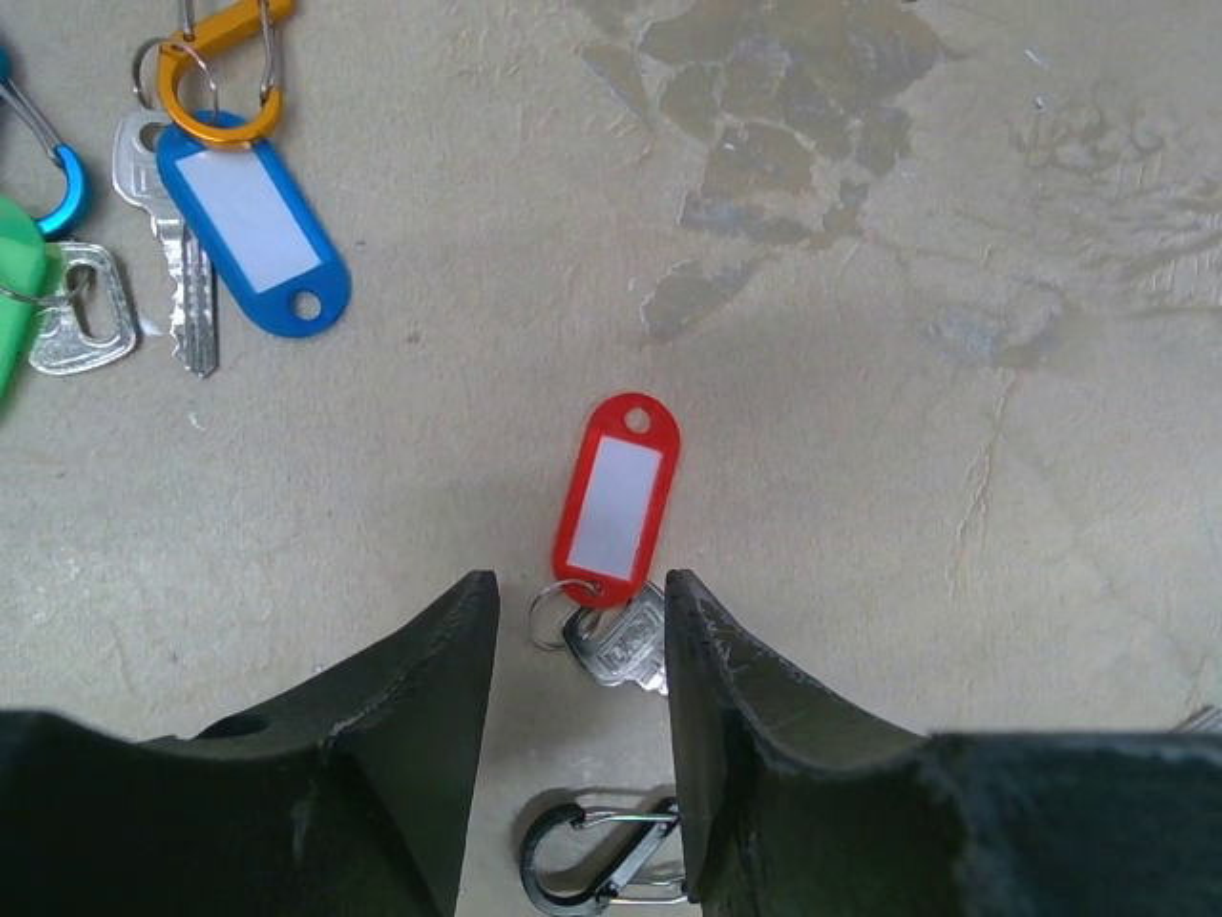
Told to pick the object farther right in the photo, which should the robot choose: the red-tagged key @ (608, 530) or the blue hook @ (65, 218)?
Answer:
the red-tagged key
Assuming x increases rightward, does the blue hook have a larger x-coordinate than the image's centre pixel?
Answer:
no
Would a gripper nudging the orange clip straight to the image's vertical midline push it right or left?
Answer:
right
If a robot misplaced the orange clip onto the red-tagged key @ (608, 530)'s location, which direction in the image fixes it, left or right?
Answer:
left
